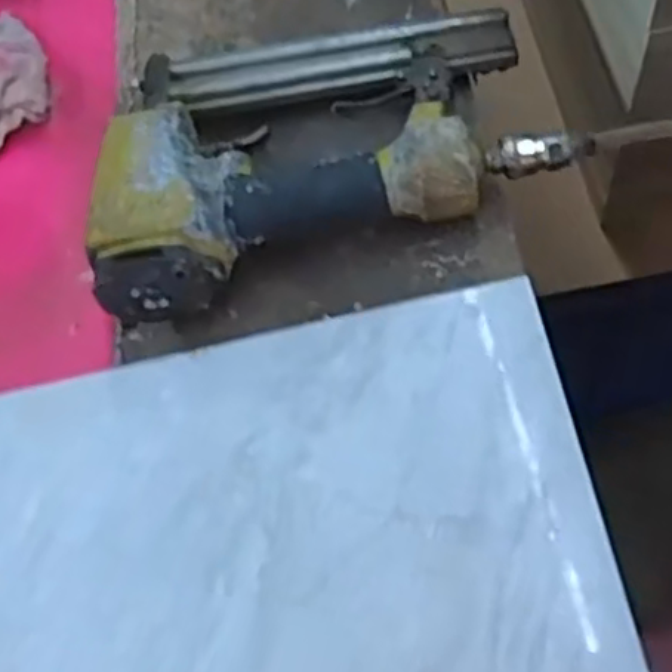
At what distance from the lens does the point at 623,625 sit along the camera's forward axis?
38.8 cm

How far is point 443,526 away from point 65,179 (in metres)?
0.297

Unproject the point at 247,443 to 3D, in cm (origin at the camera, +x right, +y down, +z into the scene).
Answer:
(-4.0, 4.8, 44.2)

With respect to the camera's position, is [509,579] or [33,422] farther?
[33,422]

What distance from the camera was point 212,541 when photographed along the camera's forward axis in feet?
1.403

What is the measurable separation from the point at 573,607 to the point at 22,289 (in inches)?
12.88

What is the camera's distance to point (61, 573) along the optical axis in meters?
0.433

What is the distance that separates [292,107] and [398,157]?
90 millimetres

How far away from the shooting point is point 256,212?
45.4 centimetres

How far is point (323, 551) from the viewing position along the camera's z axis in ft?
1.368

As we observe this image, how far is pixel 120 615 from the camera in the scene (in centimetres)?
42.2

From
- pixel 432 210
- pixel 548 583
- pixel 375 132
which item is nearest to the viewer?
pixel 548 583

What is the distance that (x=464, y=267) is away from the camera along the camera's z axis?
0.470 meters

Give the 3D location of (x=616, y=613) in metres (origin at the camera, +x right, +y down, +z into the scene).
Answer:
(0.118, 0.114, 0.389)

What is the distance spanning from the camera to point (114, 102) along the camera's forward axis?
55.8 centimetres

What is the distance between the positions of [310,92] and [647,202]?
0.370 metres

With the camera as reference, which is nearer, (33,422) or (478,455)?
(478,455)

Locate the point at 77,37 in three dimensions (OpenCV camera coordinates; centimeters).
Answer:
(-16.3, -18.9, 57.6)

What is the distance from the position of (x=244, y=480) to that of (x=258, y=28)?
11.20 inches

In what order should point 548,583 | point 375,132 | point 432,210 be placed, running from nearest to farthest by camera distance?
point 548,583 < point 432,210 < point 375,132

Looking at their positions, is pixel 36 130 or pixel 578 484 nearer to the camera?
pixel 578 484

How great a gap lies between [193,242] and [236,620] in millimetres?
169

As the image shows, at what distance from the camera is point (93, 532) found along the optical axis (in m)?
0.438
